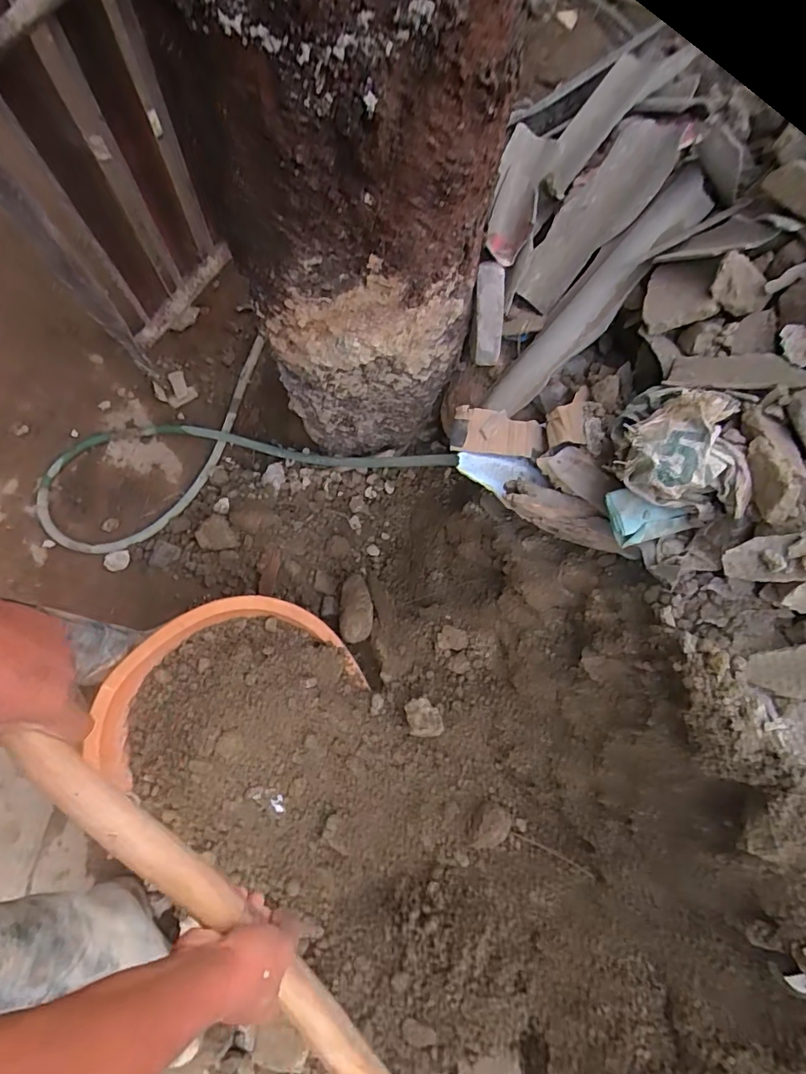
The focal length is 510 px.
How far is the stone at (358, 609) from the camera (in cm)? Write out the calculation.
Opposite edges: (356, 573), (356, 644)
Physical span ≈ 12.8 cm
Span in the image = 644 − 573 = 71 px
Distance = focal length × physical span ÷ span in the image = 510 × 12.8 ÷ 71 = 91.9 cm
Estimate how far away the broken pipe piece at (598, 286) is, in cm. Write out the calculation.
Opposite edges: (704, 179), (498, 411)
Physical span ≈ 40.8 cm
Span in the image = √((704 − 498)² + (411 − 179)²) = 310 px
Distance = focal length × physical span ÷ span in the image = 510 × 40.8 ÷ 310 = 67.1 cm
